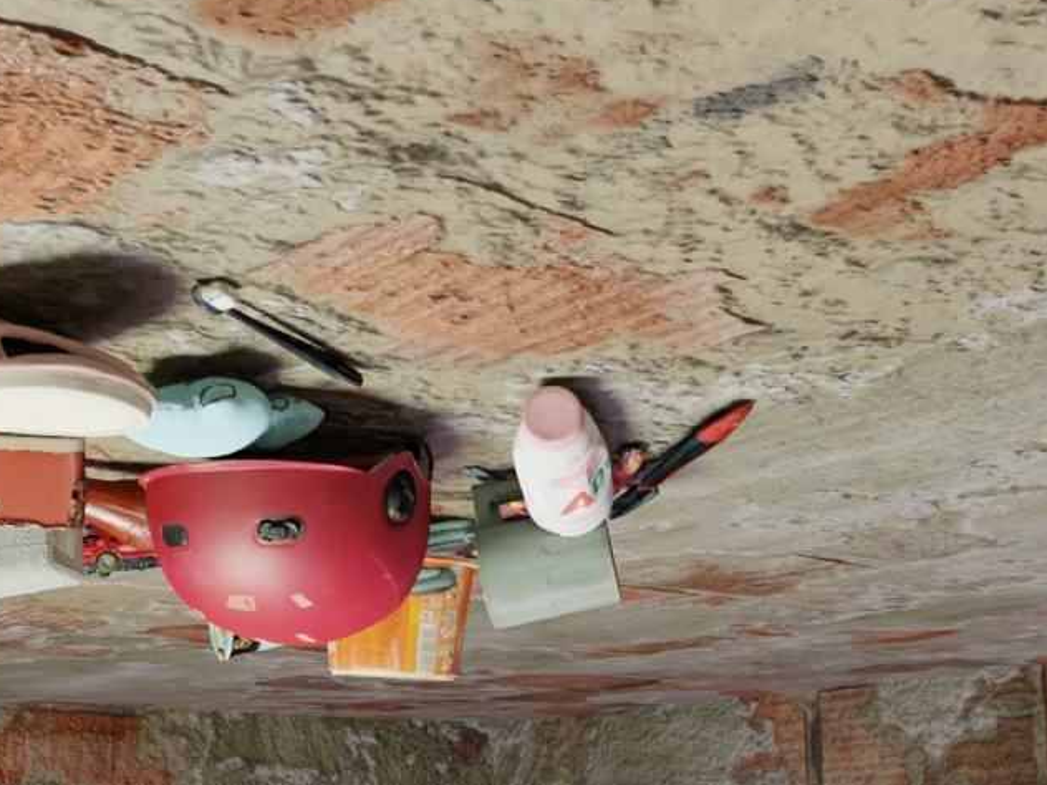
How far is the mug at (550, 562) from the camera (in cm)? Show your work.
Opposite edges: (513, 478), (513, 627)
True size ≈ 11.8 cm
Size in the image = 627 - 478 = 149 px
Focal length ≈ 1520 px
Depth = focal length * true size / size in the image = 1520 * 11.8 / 149 = 120.4 cm
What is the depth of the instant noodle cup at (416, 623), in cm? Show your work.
Opposite edges: (328, 645), (461, 644)
True size ≈ 12.6 cm
Size in the image = sqrt((461 - 328)^2 + (645 - 644)^2) = 133 px
Depth = focal length * true size / size in the image = 1520 * 12.6 / 133 = 144.0 cm
